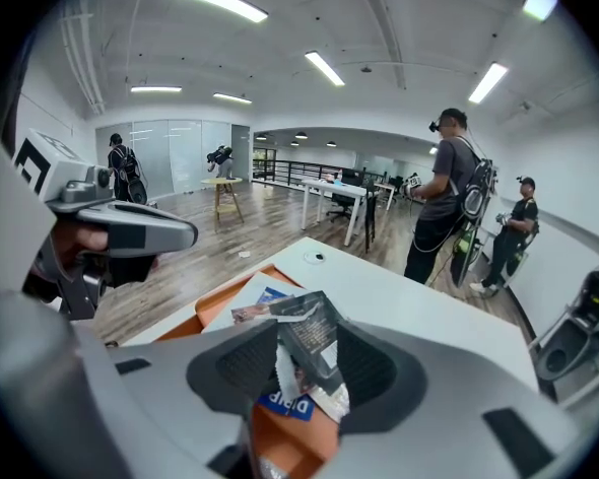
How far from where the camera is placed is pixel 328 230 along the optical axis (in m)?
2.412

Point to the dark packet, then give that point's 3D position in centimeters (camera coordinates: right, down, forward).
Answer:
[309,337], at (0.8, 9.0, 12.6)

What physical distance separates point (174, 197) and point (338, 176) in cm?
455.0

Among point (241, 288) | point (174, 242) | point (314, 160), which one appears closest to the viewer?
point (174, 242)

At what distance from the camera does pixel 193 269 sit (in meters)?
1.393

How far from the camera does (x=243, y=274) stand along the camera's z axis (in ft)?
1.117

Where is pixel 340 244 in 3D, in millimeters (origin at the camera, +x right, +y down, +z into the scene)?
(567, 62, 2067)

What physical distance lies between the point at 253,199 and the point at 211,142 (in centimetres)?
283.5

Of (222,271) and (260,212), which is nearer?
(222,271)

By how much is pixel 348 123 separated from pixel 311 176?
2.016 m

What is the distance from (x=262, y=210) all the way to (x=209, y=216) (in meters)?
1.017

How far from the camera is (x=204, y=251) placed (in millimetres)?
1692

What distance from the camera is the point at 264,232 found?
2.220m

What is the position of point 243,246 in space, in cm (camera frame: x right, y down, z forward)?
(-70.4, 8.0, 186.4)

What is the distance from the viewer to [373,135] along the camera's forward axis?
377.4 cm

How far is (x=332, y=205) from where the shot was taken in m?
3.668

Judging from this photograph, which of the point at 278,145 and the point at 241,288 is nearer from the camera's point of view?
the point at 241,288

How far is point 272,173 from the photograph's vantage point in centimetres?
549.0
